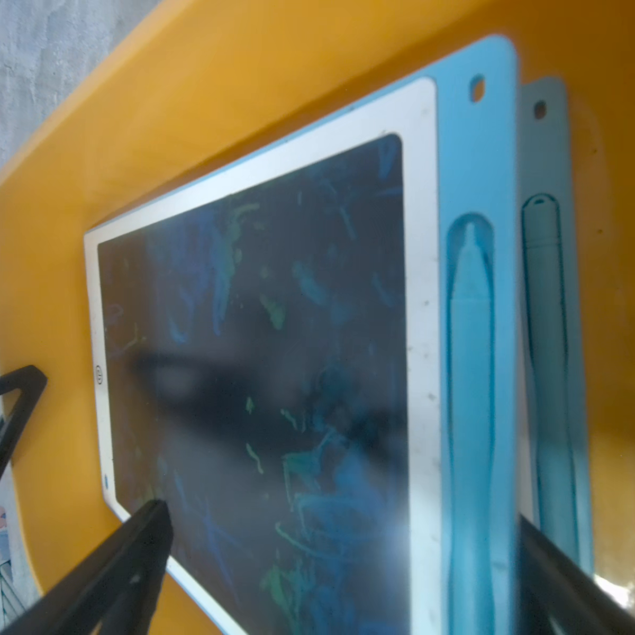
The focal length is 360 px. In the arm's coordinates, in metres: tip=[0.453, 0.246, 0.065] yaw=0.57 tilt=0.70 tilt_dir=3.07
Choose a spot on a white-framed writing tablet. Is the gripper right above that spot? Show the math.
White-framed writing tablet: at (262, 330)
Where the gripper would land: (366, 491)
Offset right in the image ~ -0.047 m
Offset up in the image ~ 0.043 m
Image right, in the arm's axes = (cos(yaw), sin(yaw)) = (cos(0.57), sin(0.57)) = (0.842, 0.540)
Image up, in the arm's axes = (-sin(yaw), cos(yaw)) = (-0.540, 0.842)
Move = offset right * image right + offset up * image up = -0.047 * (0.842, 0.540) + 0.043 * (-0.540, 0.842) = (-0.063, 0.011) m
New position = tip + move = (0.453, 0.246) + (-0.063, 0.011) = (0.390, 0.257) m
Length of the move = sqrt((-0.063)**2 + 0.011**2) = 0.064 m
Lined up (within 0.02 m)? 0.064 >= 0.02, so no
